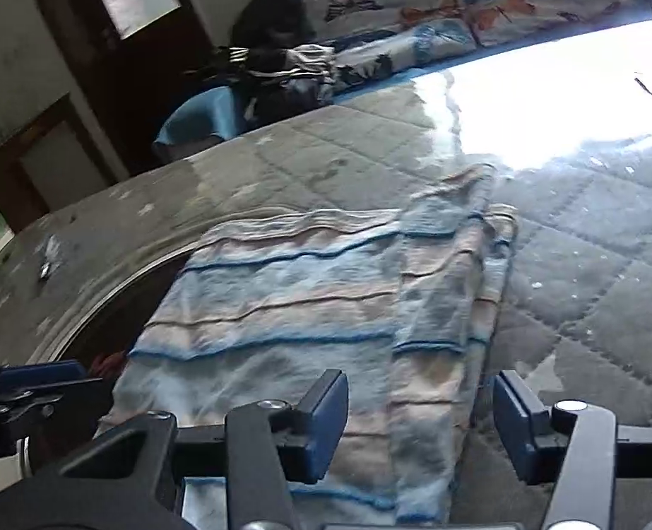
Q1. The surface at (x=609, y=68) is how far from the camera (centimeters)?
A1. 35.5 cm

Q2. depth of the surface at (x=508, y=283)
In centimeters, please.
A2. 23.2 cm

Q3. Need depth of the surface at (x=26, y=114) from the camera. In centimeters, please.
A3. 267.5 cm

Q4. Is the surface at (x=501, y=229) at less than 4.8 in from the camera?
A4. no

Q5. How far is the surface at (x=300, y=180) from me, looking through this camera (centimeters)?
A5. 42.4 cm

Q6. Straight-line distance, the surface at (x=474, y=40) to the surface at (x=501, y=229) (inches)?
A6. 59.5 in

